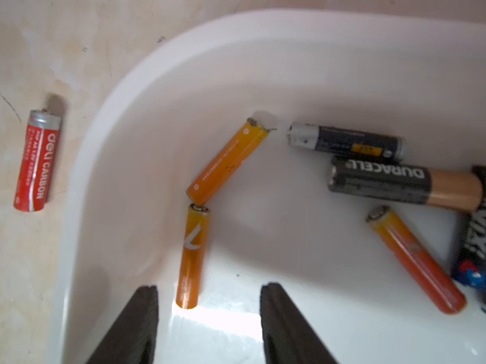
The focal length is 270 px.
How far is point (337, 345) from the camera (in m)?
0.12
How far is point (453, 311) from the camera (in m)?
0.10
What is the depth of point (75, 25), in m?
0.14
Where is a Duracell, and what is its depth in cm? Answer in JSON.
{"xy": [449, 189], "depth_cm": 9.7}
